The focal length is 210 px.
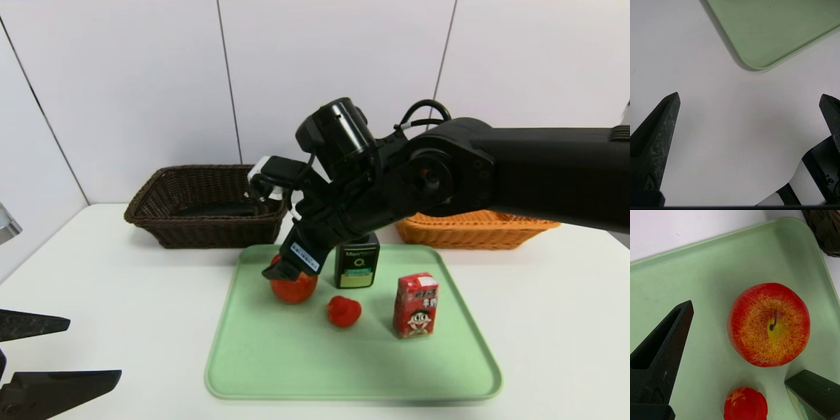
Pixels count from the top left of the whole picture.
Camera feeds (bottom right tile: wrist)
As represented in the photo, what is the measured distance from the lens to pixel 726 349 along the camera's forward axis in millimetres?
231

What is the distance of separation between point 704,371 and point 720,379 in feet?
0.064

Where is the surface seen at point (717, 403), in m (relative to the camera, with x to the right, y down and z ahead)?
(-0.019, 0.097, 0.226)

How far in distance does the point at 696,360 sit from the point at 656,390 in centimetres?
15.2

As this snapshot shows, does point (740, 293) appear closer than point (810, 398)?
No

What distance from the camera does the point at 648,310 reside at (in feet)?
0.740

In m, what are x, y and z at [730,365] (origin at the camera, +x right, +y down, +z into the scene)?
(-0.004, 0.057, 0.230)

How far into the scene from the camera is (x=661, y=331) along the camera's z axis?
9.6 cm

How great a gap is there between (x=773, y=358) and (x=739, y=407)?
6.1cm

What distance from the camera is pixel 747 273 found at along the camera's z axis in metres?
0.239

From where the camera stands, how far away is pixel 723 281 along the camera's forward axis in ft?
0.773

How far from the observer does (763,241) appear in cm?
24.3

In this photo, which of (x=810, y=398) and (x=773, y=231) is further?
(x=773, y=231)

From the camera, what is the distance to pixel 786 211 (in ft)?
0.827

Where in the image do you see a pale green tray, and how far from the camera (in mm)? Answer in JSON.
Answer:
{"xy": [644, 288], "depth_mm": 226}

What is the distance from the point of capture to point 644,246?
9.11 inches

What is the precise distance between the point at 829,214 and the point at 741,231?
0.099 meters

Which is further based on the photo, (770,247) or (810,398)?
(770,247)
